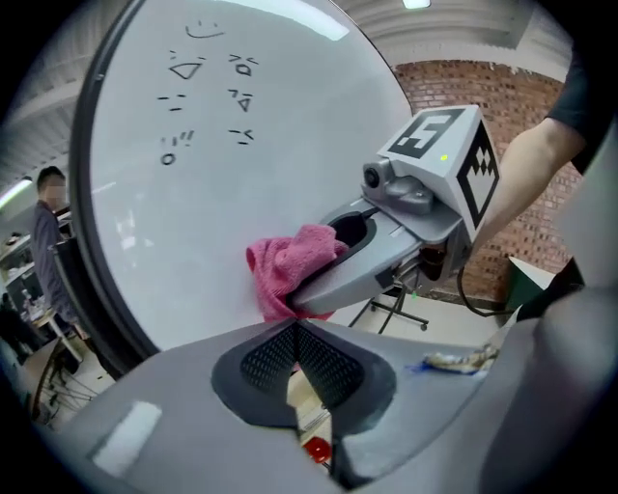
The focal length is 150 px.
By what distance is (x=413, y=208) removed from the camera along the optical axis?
0.347 ft

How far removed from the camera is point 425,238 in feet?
0.32

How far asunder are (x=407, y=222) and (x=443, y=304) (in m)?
1.93

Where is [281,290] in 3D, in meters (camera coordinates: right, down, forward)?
(-0.026, 0.037, 0.115)

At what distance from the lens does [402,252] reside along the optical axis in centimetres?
10.5

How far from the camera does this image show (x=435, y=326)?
1.08 metres

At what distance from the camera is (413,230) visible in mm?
104

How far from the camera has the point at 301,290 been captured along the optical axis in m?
0.12

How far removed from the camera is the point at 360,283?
10.9cm

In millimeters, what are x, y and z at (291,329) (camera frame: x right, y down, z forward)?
(-13, 50, 80)

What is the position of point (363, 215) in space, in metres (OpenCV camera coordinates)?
(0.050, -0.030, 0.138)

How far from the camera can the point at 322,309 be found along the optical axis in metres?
0.12

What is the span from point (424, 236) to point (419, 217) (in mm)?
17

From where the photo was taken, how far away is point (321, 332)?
0.228ft
